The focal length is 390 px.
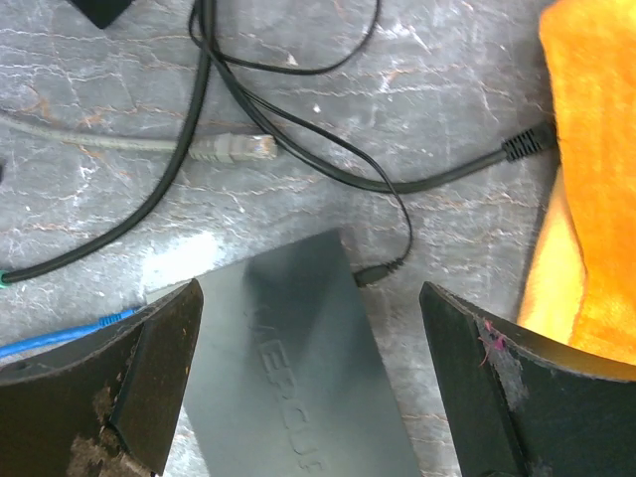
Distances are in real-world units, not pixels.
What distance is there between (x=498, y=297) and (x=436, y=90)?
115mm

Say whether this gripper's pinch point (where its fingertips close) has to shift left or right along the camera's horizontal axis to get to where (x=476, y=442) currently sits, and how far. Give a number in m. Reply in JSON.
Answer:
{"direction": "right", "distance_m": 0.044}

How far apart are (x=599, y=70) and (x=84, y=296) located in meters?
0.264

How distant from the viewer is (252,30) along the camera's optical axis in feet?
0.677

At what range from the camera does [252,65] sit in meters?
0.203

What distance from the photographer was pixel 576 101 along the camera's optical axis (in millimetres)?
158

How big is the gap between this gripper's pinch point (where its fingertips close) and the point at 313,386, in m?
0.062

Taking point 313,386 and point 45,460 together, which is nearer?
point 45,460

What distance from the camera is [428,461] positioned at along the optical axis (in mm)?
210

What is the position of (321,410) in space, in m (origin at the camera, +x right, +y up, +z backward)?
(0.003, -0.083, -0.187)

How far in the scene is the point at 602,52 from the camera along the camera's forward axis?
0.142m

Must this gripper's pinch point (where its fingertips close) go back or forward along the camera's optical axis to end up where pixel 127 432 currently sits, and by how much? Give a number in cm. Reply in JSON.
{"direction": "back", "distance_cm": 5.8}

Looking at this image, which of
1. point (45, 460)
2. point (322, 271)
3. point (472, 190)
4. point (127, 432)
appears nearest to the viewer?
point (45, 460)

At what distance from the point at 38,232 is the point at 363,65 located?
7.89 inches

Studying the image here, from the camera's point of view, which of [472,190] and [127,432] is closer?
[127,432]

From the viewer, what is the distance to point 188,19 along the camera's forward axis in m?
0.207

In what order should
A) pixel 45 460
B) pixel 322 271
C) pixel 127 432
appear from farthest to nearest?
1. pixel 322 271
2. pixel 127 432
3. pixel 45 460

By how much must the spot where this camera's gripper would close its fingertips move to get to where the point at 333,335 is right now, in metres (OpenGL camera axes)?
(0.010, -0.025, -0.036)

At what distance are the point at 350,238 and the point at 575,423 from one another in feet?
0.495

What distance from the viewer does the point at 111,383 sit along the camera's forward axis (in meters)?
0.084

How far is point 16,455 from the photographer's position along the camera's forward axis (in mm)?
60

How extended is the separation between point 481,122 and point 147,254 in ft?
0.633

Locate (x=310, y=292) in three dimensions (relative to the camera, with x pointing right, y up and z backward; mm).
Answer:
(-3, -25, -185)

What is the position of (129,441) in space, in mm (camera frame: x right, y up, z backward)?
(-45, -48, -92)

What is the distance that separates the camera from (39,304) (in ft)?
0.706

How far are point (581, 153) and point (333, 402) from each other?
0.158 m

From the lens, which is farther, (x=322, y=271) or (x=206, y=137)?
(x=206, y=137)
